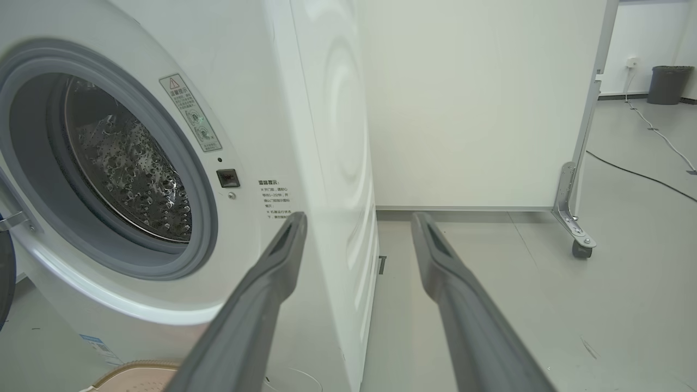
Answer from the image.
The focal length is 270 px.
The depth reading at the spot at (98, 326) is 50.0 centimeters.
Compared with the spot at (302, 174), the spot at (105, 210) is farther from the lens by 20.3 centimeters.
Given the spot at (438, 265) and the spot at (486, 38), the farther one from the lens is the spot at (486, 38).
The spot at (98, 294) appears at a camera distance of 45.6 centimeters.
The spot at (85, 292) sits 44.7 centimeters from the camera.
